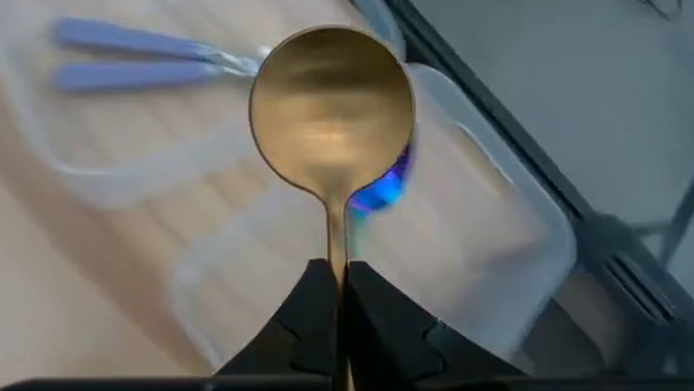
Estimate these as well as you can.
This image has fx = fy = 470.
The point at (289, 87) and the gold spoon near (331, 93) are 1.0 cm apart.
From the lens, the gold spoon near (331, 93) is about 11.3 cm away.
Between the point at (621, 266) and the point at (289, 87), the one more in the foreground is the point at (289, 87).
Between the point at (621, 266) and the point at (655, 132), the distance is 190.0 cm.
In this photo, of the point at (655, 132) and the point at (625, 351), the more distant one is the point at (655, 132).
